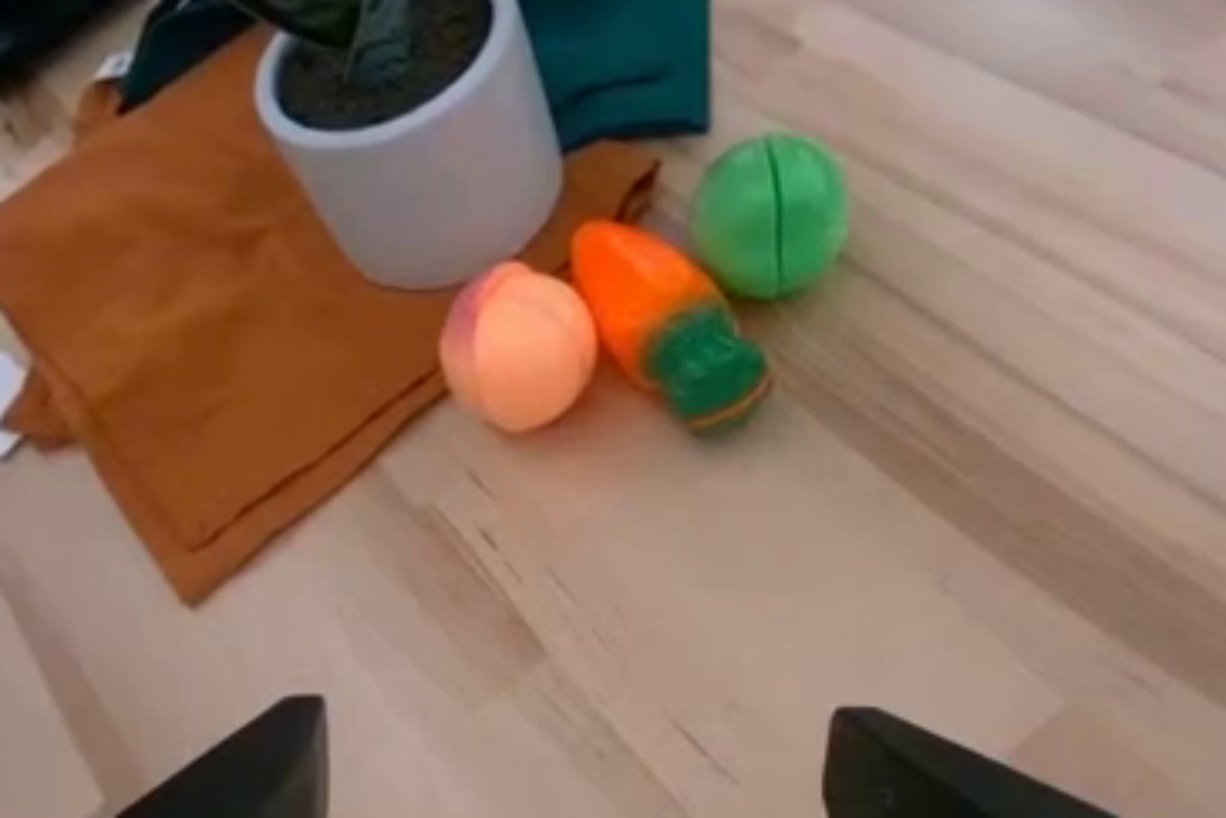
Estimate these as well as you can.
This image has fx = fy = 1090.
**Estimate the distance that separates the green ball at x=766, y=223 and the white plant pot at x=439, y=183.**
0.110 meters

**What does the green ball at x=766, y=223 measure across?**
0.047 meters

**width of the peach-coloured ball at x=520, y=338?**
0.049 meters

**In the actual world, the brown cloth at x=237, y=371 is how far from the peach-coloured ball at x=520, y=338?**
0.132 meters

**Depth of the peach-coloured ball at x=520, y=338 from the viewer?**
0.336 meters

